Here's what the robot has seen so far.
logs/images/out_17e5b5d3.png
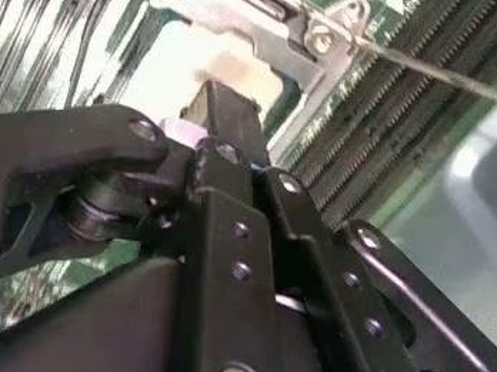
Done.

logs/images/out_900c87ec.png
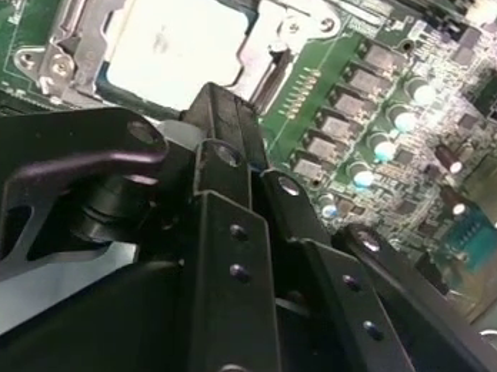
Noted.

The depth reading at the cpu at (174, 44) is one hundred ninety-six millimetres.
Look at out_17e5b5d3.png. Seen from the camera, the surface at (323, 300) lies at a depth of ninety-three millimetres.
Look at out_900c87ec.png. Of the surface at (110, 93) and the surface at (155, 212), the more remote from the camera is the surface at (110, 93).
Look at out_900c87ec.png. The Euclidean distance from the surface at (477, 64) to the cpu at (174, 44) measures one hundred seventeen millimetres.
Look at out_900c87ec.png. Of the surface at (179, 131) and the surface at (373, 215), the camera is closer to the surface at (179, 131).
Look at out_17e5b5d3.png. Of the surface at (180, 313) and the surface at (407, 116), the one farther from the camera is the surface at (407, 116).
